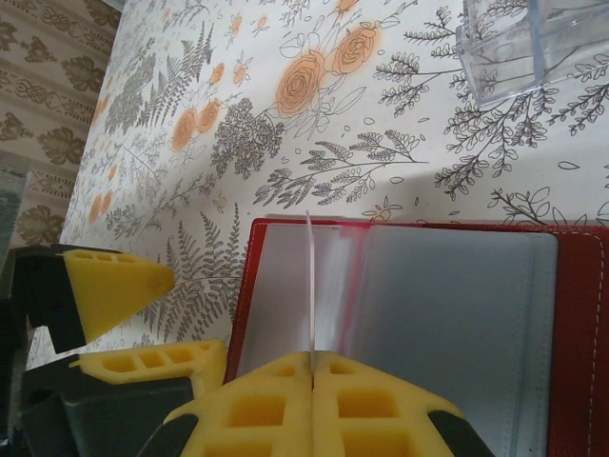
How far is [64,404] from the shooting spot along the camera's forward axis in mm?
109

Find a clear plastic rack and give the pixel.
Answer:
(519, 38)

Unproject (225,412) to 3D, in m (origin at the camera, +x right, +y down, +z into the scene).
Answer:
(-0.014, 0.033, 0.065)

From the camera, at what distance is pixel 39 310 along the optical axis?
20.0cm

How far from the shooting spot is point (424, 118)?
155mm

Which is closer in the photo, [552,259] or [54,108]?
[552,259]

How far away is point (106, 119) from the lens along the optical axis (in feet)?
1.758

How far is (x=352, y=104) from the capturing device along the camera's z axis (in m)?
0.188

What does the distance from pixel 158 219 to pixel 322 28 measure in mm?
203

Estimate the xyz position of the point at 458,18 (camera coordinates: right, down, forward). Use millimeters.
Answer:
(64, -89, 155)

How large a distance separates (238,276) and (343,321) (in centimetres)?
9.2

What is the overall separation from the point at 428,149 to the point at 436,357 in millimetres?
81

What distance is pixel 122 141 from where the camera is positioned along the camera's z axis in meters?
0.452

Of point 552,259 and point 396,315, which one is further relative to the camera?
point 396,315

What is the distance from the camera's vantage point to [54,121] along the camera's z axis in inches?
24.61

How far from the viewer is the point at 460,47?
0.496ft

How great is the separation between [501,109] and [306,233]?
9.2cm

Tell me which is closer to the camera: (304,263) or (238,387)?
(238,387)
